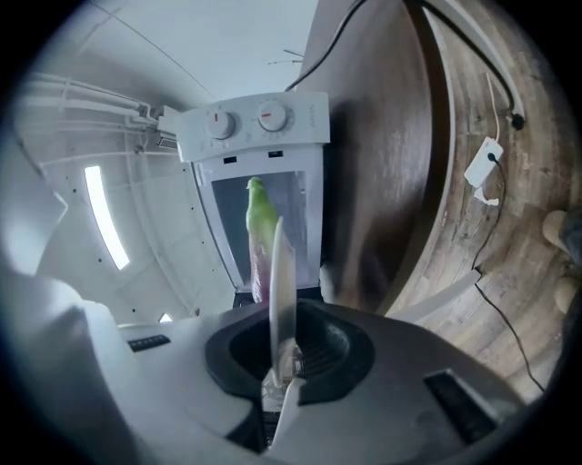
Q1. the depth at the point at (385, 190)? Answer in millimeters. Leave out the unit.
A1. 111

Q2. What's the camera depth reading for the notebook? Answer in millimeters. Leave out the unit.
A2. not in the image

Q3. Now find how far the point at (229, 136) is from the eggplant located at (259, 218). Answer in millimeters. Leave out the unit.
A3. 152

